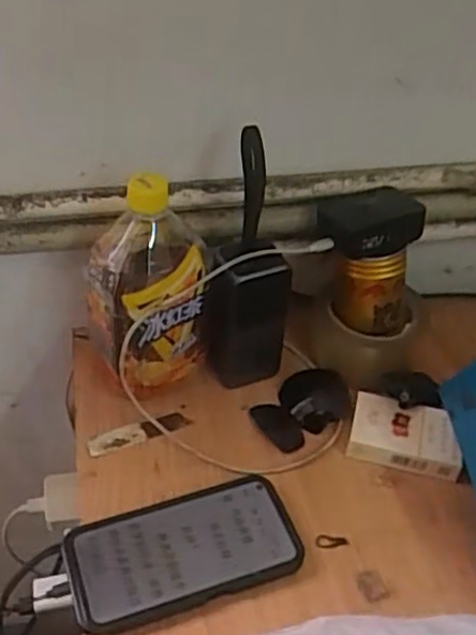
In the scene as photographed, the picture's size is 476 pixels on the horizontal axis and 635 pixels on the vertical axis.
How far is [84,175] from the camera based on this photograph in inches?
24.34

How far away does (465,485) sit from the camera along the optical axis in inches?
23.40

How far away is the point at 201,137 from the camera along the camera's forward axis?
0.660 meters

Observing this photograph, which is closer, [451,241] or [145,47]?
[145,47]

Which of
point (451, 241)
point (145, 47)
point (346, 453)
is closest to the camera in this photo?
point (145, 47)

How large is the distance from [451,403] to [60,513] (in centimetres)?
34.8

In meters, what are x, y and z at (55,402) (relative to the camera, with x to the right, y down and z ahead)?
(-0.205, 0.096, 0.803)

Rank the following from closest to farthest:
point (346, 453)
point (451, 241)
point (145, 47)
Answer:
1. point (145, 47)
2. point (346, 453)
3. point (451, 241)

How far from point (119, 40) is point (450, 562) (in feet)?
1.510

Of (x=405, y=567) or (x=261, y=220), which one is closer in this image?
(x=405, y=567)

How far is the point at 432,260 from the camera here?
0.763 meters

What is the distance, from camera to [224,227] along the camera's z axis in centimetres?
64.6

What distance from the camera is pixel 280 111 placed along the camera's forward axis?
61.6 cm

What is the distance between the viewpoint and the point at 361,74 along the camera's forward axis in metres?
0.580

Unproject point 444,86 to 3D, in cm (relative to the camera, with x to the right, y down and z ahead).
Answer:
(17.9, -20.1, 63.7)

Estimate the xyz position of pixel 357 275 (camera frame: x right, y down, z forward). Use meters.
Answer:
(0.102, -0.036, 0.626)

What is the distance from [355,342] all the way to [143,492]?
0.227 metres

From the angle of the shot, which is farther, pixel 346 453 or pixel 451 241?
pixel 451 241

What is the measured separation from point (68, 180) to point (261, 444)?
0.924 feet

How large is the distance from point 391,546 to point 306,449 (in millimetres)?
105

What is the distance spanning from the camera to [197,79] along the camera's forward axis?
56.3 cm

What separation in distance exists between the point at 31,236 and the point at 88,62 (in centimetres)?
15.0

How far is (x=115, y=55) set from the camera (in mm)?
548
